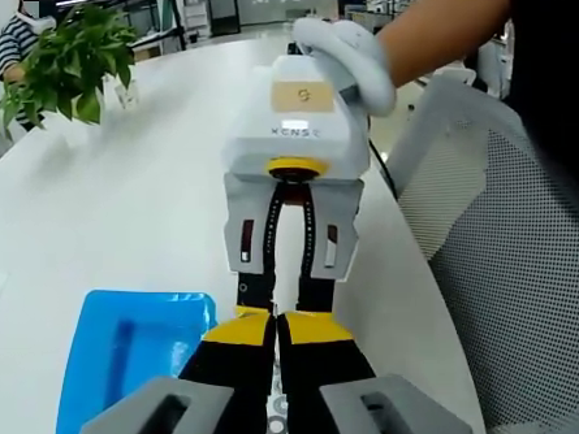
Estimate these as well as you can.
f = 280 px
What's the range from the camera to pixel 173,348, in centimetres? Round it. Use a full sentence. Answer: From the lens, pixel 173,348 is about 21 centimetres away.
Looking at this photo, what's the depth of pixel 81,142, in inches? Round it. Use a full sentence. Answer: Pixel 81,142 appears at a camera distance of 21 inches.
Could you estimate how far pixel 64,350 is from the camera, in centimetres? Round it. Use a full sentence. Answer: Pixel 64,350 sits 19 centimetres from the camera.
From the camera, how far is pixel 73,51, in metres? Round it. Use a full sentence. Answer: In this image, the depth of pixel 73,51 is roughly 0.33 metres.
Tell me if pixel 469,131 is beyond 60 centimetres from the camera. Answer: No
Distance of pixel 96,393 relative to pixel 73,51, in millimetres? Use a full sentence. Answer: A string stretched from pixel 73,51 to pixel 96,393 would measure 553 millimetres.
